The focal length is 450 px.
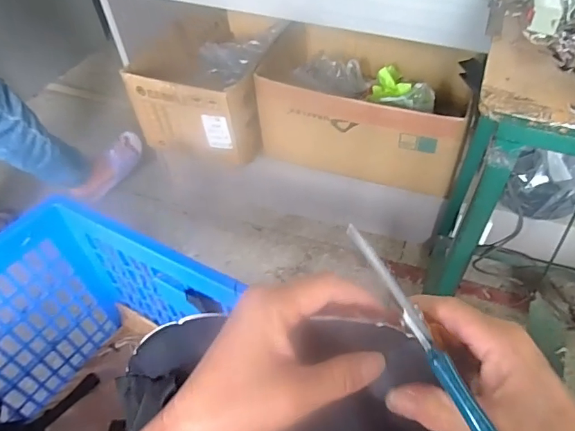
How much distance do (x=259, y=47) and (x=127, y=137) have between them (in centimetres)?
56.0

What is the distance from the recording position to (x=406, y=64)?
129.5 centimetres

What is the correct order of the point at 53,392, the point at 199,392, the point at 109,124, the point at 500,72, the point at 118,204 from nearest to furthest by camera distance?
the point at 199,392 → the point at 500,72 → the point at 53,392 → the point at 118,204 → the point at 109,124

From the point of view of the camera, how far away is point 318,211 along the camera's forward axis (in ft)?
4.539

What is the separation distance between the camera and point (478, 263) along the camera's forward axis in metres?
1.227

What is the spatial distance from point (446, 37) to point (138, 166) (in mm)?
1100

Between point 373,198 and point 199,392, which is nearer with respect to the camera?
point 199,392

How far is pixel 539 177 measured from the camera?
0.968m

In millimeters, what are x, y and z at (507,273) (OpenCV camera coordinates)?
(643, 172, 1243)

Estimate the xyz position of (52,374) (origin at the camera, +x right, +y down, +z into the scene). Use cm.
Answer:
(-50.7, 35.1, 113.7)

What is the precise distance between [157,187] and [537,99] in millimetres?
1276

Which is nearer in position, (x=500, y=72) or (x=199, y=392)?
(x=199, y=392)

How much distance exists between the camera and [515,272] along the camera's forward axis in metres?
1.217

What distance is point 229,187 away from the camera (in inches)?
56.82

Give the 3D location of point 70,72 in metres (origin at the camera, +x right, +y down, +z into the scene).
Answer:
(-0.922, -0.629, 2.148)

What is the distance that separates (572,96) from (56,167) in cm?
131.0

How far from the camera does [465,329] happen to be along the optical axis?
23.9 centimetres

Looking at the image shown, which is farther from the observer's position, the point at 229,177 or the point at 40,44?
the point at 40,44

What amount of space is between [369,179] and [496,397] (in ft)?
3.455

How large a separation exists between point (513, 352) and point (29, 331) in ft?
3.416

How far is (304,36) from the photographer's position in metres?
1.338

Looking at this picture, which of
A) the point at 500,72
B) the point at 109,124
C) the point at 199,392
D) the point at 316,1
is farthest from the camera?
the point at 109,124

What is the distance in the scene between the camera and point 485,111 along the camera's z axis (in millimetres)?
515
